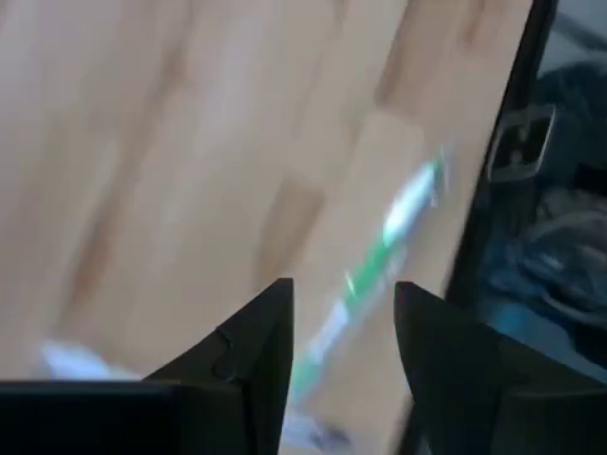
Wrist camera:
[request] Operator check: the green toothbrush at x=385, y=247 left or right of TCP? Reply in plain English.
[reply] Compared with the jaws, the green toothbrush at x=385, y=247 is off to the right.
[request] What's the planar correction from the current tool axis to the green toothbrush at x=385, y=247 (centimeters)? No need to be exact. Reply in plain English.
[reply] To line the gripper up with the green toothbrush at x=385, y=247 in its own frame, it should move 5 centimetres right and 5 centimetres down.
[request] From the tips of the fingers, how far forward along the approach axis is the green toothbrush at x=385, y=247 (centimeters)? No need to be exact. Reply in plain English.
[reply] The approach depth from the fingertips to the green toothbrush at x=385, y=247 is about 17 centimetres.
